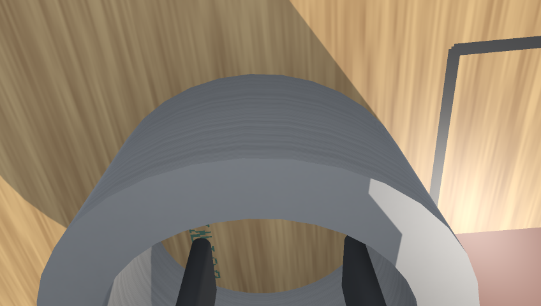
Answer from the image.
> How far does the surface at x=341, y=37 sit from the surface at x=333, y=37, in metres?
0.002 m
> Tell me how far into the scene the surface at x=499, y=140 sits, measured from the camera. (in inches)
4.8 in
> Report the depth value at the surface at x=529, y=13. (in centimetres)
10.4 cm
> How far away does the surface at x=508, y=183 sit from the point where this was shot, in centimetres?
13.1 cm
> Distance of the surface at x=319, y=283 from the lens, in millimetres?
150 mm
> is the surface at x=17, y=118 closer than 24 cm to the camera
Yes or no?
Yes
